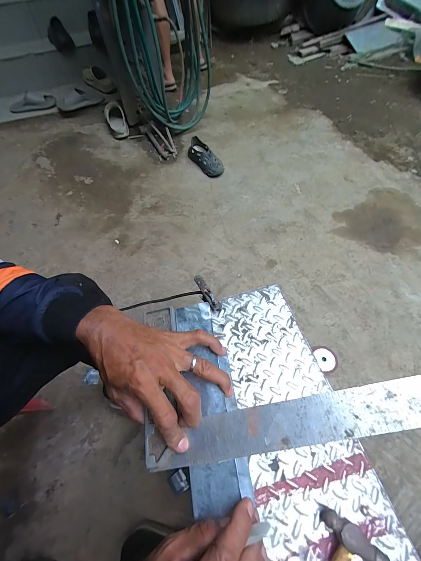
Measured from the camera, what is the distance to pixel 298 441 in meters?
0.246

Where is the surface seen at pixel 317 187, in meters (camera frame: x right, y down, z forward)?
(0.559, -0.486, 1.284)

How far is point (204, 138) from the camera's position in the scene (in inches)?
58.47

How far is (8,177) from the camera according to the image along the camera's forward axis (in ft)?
4.094

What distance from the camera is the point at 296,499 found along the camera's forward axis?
17.14 inches

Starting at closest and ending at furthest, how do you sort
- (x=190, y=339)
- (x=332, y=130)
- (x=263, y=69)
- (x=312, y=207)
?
1. (x=190, y=339)
2. (x=312, y=207)
3. (x=332, y=130)
4. (x=263, y=69)

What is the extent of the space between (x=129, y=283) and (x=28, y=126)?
1.170m

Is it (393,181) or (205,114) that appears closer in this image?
(393,181)

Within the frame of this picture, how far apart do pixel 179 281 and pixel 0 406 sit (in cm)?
68.6

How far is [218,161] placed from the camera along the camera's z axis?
51.45 inches

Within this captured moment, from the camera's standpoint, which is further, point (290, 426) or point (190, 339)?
point (190, 339)

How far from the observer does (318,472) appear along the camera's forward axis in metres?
0.452

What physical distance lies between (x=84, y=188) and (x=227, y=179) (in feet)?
2.413

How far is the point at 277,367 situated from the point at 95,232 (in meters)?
0.986

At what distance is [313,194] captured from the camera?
4.125ft

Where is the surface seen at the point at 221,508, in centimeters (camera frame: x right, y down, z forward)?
(1.0, 21.9, 23.6)

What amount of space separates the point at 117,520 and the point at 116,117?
5.805 feet

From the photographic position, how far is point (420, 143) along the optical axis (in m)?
1.496

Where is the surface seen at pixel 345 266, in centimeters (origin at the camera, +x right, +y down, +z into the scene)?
(56.9, -5.8, 103.5)

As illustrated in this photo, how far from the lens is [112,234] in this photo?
1.131m

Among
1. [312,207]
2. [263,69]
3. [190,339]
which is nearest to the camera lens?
[190,339]

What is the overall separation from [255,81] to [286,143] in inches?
34.29

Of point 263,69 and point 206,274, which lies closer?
point 206,274
